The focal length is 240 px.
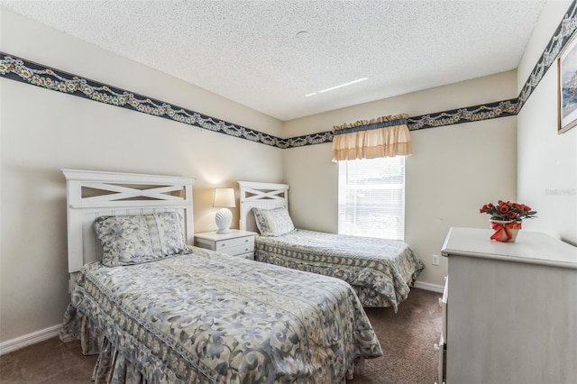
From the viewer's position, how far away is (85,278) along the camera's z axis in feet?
6.05

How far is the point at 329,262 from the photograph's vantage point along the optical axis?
2.66m

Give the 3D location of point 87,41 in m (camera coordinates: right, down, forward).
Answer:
(-1.82, -1.36, 2.20)

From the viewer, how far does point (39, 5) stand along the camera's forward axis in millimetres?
1800

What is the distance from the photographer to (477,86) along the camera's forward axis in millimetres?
2820

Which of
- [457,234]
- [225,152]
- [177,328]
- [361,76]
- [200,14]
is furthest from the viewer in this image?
[225,152]

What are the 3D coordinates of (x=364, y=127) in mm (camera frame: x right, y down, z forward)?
(1106, -936, 3521)

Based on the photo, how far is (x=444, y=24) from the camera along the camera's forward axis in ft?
6.40

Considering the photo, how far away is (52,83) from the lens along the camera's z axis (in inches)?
79.6

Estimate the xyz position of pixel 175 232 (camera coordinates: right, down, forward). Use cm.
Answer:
(-110, 39, 236)

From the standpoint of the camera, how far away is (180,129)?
2889mm

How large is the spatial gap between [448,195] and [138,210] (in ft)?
11.5

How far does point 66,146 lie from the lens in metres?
2.09

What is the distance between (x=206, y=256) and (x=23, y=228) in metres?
1.39

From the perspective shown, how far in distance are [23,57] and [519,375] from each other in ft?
11.9

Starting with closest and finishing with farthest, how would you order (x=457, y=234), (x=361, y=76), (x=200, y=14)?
(x=457, y=234)
(x=200, y=14)
(x=361, y=76)

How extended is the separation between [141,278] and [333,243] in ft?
6.79

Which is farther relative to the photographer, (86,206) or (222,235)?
(222,235)

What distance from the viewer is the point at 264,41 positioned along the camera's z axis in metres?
2.17

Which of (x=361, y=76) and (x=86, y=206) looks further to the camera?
(x=361, y=76)

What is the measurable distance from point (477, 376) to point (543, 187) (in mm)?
1470

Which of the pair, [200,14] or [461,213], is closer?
[200,14]

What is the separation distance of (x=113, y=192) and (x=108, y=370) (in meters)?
1.48
